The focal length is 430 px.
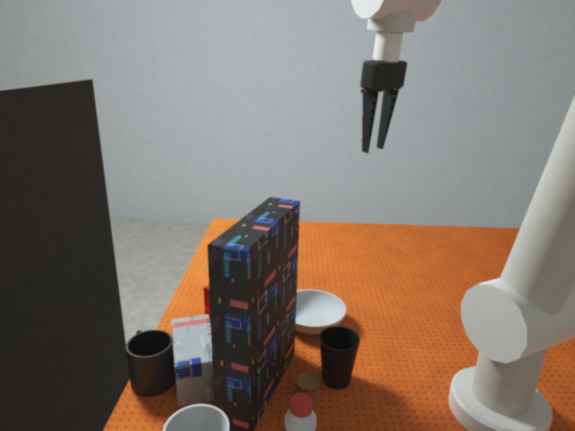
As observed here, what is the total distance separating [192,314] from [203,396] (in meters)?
0.254

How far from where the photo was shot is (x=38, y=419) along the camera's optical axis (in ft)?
3.550

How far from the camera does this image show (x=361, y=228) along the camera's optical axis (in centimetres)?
139.8

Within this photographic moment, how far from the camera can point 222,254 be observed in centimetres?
52.8

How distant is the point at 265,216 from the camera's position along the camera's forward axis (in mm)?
626

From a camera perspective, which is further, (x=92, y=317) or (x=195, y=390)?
(x=92, y=317)

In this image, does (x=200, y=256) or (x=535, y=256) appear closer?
(x=535, y=256)

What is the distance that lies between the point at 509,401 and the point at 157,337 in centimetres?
55.4

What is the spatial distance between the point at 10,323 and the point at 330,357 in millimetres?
733

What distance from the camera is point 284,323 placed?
28.06 inches

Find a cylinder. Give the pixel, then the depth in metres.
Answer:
[308, 386], 0.676 metres

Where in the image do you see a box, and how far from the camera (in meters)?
[253, 308], 0.564 meters

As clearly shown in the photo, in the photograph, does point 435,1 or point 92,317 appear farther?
point 92,317

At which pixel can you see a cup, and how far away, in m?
(338,359), 0.690 m

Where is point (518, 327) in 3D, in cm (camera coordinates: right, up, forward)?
(29.5, -14.4, 55.5)

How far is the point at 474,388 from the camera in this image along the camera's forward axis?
2.194 ft

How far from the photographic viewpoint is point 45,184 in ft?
3.547

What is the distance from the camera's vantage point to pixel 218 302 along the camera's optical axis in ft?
1.822

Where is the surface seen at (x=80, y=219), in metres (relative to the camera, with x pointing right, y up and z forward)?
(-0.602, -0.011, 1.262)

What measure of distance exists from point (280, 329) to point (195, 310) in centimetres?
30.1
